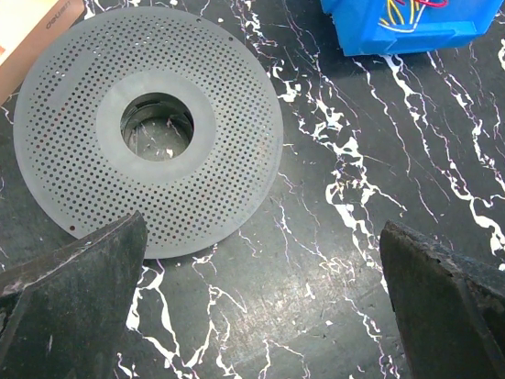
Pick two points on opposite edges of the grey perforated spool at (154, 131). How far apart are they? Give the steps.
Physical size ~ 19.7 cm
Edge pixels: (20, 92), (277, 167)
Size in pixels = sqrt((277 - 20)**2 + (167 - 92)**2) = 268 px
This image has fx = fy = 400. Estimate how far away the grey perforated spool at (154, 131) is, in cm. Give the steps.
Depth = focal length * physical size / size in pixels = 400 * 19.7 / 268 = 29.4 cm
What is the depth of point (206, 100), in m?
0.315
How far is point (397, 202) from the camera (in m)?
0.414
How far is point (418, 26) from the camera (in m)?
0.381
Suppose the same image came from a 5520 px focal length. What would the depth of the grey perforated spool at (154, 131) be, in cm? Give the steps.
Depth = focal length * physical size / size in pixels = 5520 * 19.7 / 268 = 405.8 cm
